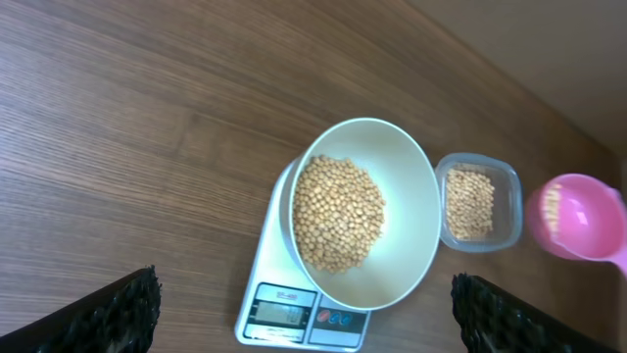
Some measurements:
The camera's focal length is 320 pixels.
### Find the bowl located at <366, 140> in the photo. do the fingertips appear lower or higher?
Lower.

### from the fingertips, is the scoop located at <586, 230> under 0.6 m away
Yes.

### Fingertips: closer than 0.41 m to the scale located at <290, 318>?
Yes.

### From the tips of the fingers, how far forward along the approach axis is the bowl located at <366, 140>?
About 0.238 m.

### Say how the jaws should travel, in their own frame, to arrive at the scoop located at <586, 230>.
0.234 m right, then 0.088 m down, then 0.152 m forward.

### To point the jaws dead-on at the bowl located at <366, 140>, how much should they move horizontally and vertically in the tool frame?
0.054 m right, then 0.037 m down.

